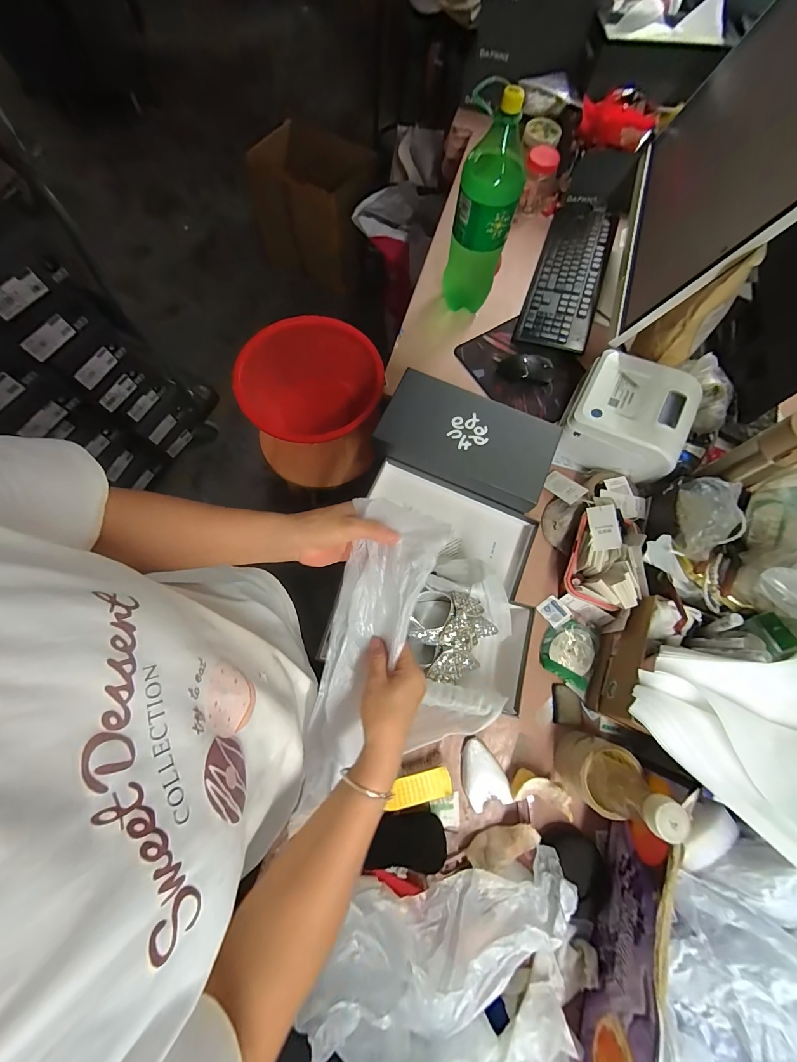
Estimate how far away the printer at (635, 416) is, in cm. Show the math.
Opposite edges: (619, 350), (582, 471)
Real size ≈ 23.2 cm
Size in pixels = √((619 − 582)² + (471 − 350)²) = 127 px
Focal length ≈ 360 px
Depth = focal length × real size / size in pixels = 360 × 23.2 / 127 = 65.8 cm
